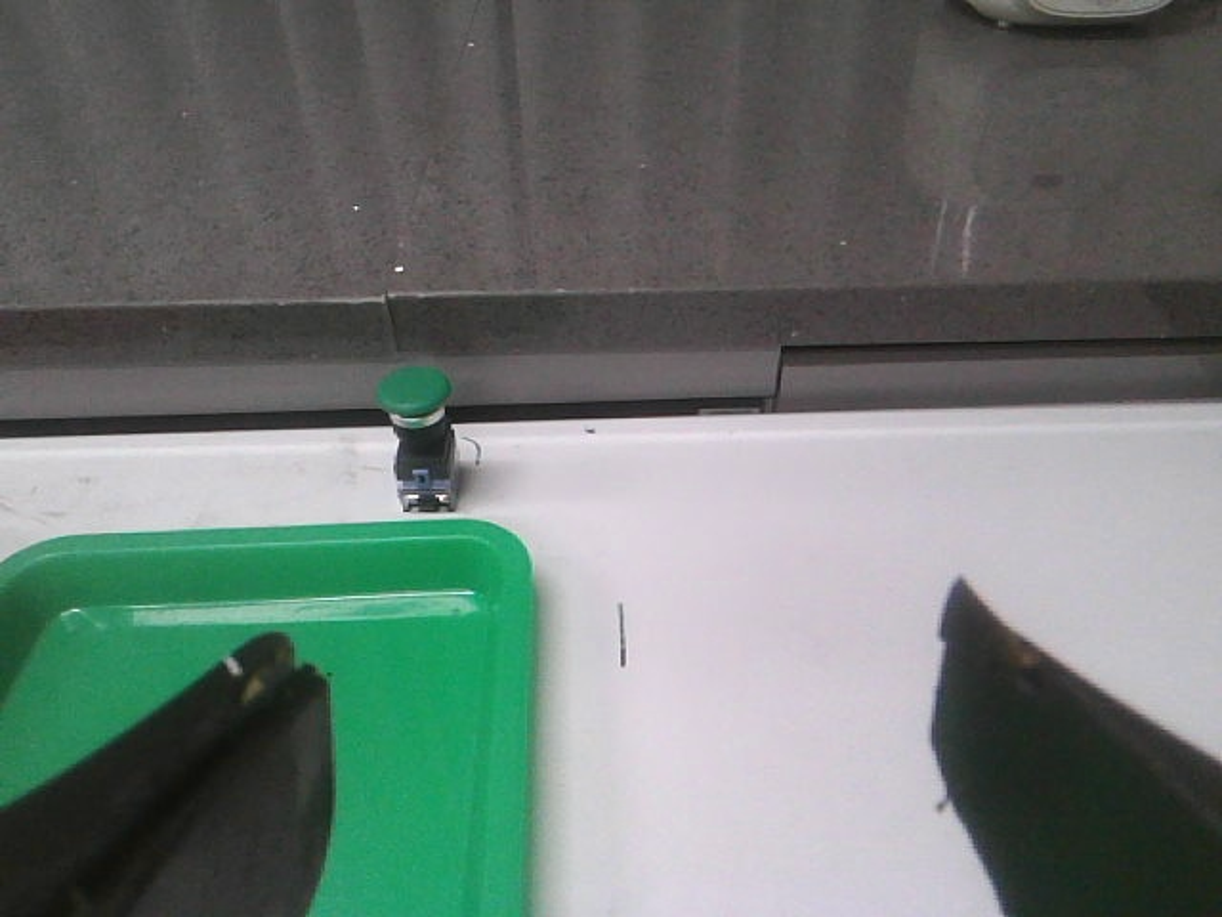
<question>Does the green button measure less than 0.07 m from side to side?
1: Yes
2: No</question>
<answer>1</answer>
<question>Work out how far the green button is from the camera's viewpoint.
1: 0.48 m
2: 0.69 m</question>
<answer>1</answer>
